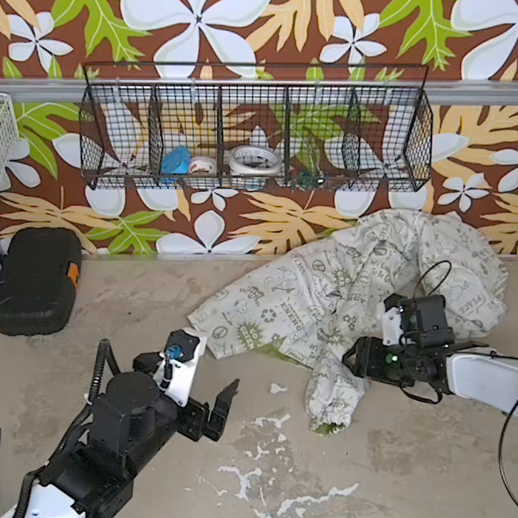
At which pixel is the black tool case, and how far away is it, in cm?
(39, 275), 114.4 cm
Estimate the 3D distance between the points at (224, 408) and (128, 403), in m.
0.157
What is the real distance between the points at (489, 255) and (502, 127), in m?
0.271
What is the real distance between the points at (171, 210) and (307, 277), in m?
0.322
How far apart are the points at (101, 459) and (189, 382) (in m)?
0.138
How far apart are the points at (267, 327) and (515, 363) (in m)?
0.498
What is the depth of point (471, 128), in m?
1.031
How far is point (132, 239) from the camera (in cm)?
124.2
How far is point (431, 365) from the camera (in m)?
0.759
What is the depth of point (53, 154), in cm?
106.9
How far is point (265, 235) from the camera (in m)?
1.229
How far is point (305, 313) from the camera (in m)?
1.085
